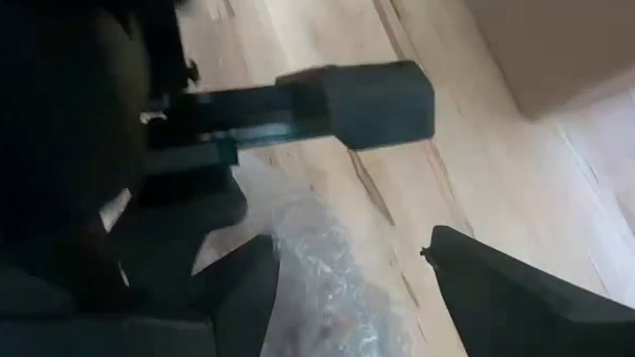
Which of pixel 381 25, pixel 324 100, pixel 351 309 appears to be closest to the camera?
pixel 324 100

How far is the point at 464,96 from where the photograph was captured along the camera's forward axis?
28.5cm

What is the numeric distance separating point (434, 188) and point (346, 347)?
12.9cm

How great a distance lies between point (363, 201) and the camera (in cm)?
24.6

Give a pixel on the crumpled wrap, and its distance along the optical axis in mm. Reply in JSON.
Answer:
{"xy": [326, 279], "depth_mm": 227}

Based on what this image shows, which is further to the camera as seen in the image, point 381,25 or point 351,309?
point 381,25

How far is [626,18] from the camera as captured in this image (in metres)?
0.203

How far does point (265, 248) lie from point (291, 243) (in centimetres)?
14.6

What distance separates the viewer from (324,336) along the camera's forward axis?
0.714 ft

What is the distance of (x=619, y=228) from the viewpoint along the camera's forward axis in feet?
0.901

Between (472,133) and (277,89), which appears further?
(472,133)

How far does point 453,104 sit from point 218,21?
20.1cm

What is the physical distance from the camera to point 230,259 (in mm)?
79

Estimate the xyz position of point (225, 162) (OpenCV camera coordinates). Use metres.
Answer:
(-0.026, -0.005, 0.098)

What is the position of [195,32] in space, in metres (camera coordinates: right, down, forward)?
(-0.092, -0.111, 0.260)

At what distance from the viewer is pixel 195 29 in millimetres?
260

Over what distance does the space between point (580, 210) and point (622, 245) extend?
0.043 metres

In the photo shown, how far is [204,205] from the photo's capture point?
0.094m
